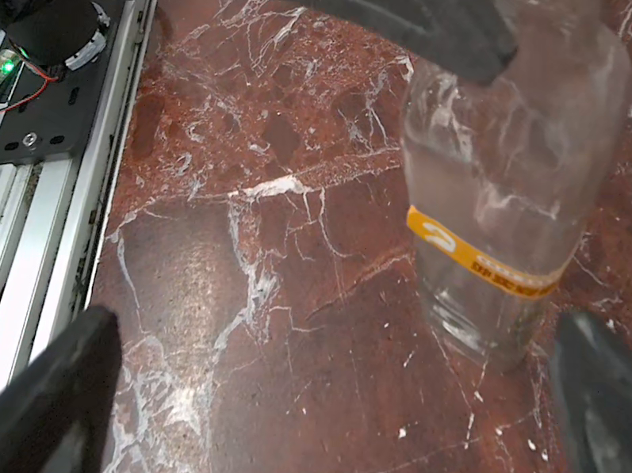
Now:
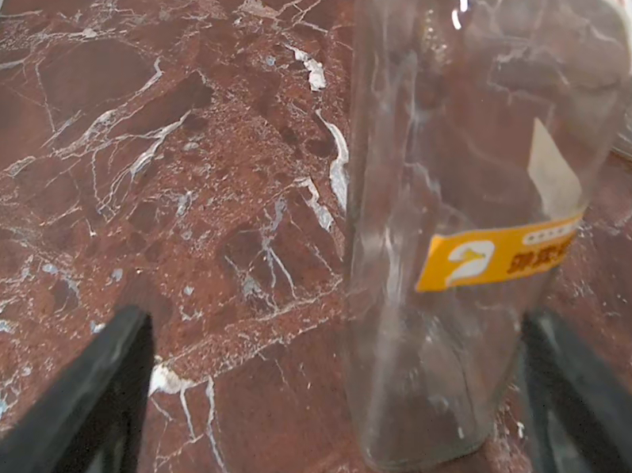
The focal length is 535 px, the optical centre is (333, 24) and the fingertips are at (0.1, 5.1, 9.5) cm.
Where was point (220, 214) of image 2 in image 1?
[336, 79]
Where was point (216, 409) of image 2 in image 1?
[325, 207]
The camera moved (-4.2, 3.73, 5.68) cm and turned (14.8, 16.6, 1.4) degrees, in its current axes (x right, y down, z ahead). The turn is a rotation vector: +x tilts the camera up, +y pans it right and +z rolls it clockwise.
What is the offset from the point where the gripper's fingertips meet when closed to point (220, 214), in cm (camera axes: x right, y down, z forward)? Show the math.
In image 1: (336, 79)
Lens distortion: small
Without the rotation = (336, 79) rotated by (-14.8, -16.6, -1.4) degrees = (174, 235)
Shift in x = 174 - 220 = -46 px
Pixels from centre = 174 - 333 = -159 px
Depth = (focal length · move right - pixels from centre · move ahead) / shift = (535 · (-4.2) - (-159) · 5.68) / (-46) = (-2247 - (-903.12)) / (-46) = -1343.88 / (-46) = 29.2 cm
Right of the camera ≈ -6.2 cm
Down from the camera ≈ 9.7 cm
From the fingertips = (right, down, depth) - fingertips = (-6.2, 9.7, 29.2) - (0.1, 5.1, 9.5) = (-6.3, 4.6, 19.7) cm
Is that point where the fingertips would close? no
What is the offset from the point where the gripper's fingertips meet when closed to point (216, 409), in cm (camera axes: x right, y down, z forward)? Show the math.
In image 1: (325, 207)
Lens distortion: small
Without the rotation = (325, 207) rotated by (-14.8, -16.6, -1.4) degrees = (158, 399)
Shift in x = 158 - 216 = -58 px
Pixels from centre = 158 - 333 = -175 px
Depth = (focal length · move right - pixels from centre · move ahead) / shift = (535 · (-4.2) - (-175) · 5.68) / (-58) = (-2247 - (-994)) / (-58) = -1253 / (-58) = 21.6 cm
Right of the camera ≈ -4.7 cm
Down from the camera ≈ 14.5 cm
From the fingertips = (right, down, depth) - fingertips = (-4.7, 14.5, 21.6) - (0.1, 5.1, 9.5) = (-4.8, 9.4, 12.1) cm
Is that point where the fingertips would close? no
